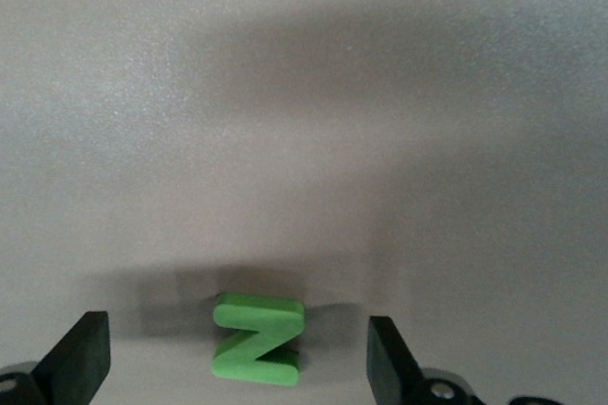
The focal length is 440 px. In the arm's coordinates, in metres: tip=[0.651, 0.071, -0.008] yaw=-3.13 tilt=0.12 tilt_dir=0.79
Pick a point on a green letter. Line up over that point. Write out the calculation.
Green letter: at (260, 339)
Spot straight below the gripper: (239, 336)
Gap right in the image: about 0.010 m
Gap up in the image: about 0.007 m
Image right, in the arm's axes = (cos(yaw), sin(yaw)) = (cos(-3.13), sin(-3.13)) = (-1.000, -0.012)
Image up, in the arm's axes = (-sin(yaw), cos(yaw)) = (0.012, -1.000)
Move = gap right * image right + gap up * image up = 0.010 * (-1.000, -0.012) + 0.007 * (0.012, -1.000) = (-0.010, -0.007) m
Goal = tip + move = (0.651, 0.071) + (-0.010, -0.007) = (0.641, 0.064) m
Distance to move = sqrt((-0.010)^2 + (-0.007)^2) = 0.012 m
Lined up already (within 0.02 m)? 0.012 < 0.02, so yes
